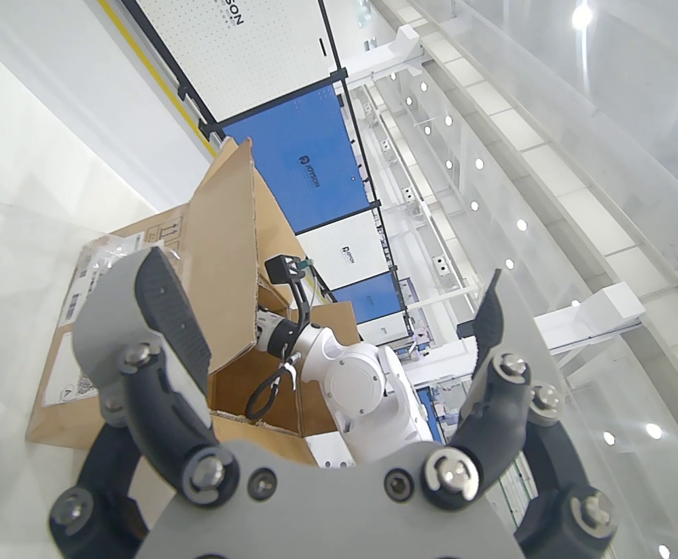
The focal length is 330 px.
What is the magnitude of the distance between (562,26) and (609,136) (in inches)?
76.96

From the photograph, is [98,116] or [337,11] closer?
[98,116]

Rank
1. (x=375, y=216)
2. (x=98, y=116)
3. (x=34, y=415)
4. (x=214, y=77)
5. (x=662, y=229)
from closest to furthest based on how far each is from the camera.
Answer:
(x=34, y=415) → (x=98, y=116) → (x=214, y=77) → (x=375, y=216) → (x=662, y=229)

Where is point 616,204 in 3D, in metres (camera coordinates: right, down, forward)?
(4.591, -1.233, 5.180)

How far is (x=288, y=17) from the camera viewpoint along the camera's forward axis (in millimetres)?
1869

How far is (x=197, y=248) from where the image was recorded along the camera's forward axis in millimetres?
309

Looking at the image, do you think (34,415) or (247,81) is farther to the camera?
(247,81)

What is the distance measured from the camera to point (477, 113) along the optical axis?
6726mm

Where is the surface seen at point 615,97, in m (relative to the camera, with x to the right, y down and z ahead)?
(4.217, -2.753, 4.555)

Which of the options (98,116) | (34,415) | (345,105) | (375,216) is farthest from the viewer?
(375,216)

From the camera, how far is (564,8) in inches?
178.94

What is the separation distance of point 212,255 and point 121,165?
1553 mm

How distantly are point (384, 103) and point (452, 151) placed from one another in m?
2.250

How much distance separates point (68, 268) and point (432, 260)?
24.952ft

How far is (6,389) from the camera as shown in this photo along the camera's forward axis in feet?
0.916

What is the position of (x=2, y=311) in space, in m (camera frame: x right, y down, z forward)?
(-0.327, 0.032, 0.293)

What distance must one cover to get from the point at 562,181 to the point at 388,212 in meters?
3.446

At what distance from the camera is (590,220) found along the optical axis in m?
5.239

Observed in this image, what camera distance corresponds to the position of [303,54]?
2.057 metres

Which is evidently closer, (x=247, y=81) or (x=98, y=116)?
(x=98, y=116)

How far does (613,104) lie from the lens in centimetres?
462.1

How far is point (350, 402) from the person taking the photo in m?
0.421

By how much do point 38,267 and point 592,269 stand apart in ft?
22.636
